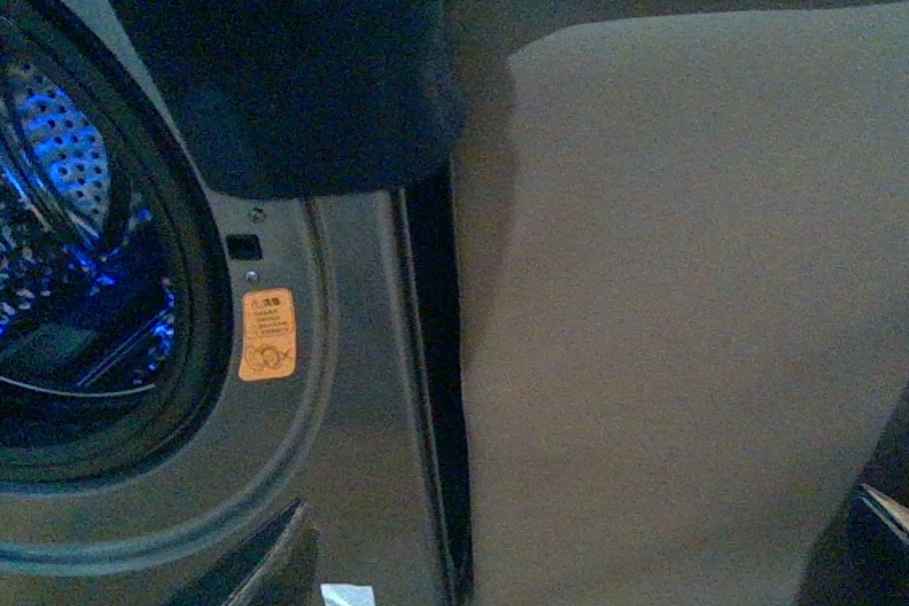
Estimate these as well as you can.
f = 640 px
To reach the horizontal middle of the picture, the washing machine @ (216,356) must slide right.
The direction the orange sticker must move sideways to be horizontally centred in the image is right.
